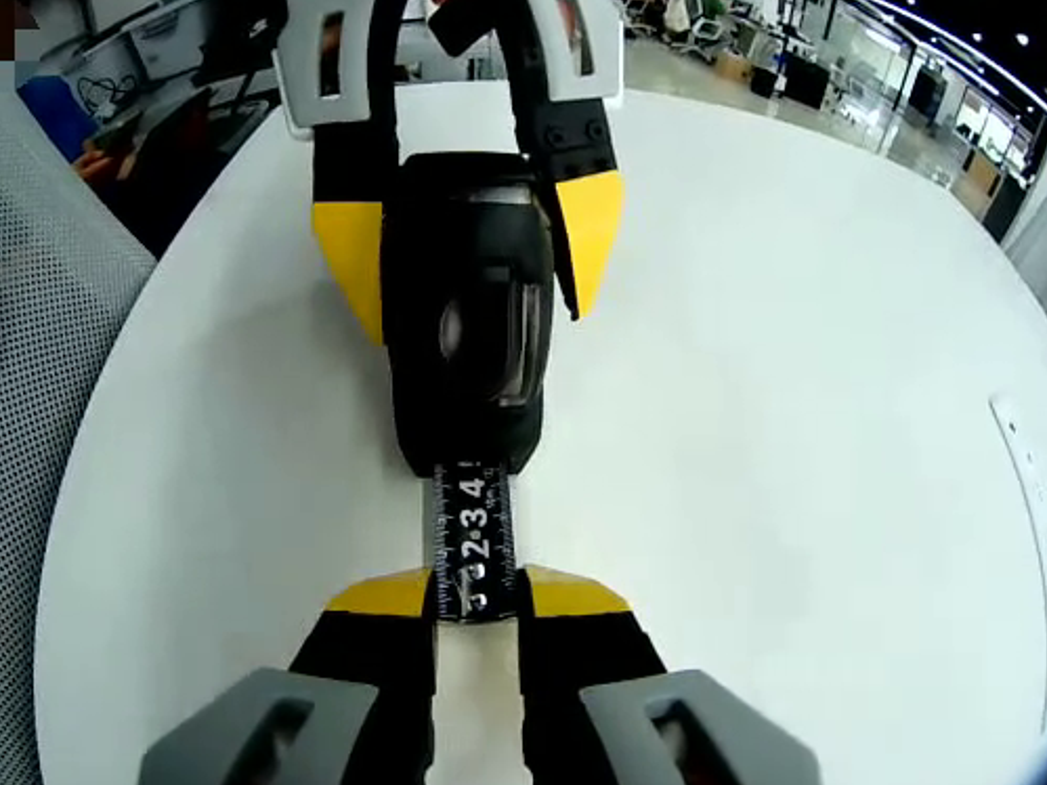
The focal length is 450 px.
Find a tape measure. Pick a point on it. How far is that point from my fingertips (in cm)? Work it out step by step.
Where the fingertips would meet: at (478, 566), depth: about 12.5 cm
Tape measure: at (475, 523), depth: about 12.4 cm
Forward = object depth - fingertip depth = 12.4 - 12.5 = -0.1 cm
Right of the fingertips: about -0.1 cm
Down from the fingertips: about -1.5 cm
Total distance = sqrt(forward^2 + right^2 + down^2) = sqrt((-0.1)^2 + (-0.1)^2 + (-1.5)^2) = 1.5 cm
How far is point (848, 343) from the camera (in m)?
0.184
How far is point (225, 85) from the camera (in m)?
0.752
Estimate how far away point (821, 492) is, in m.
0.135
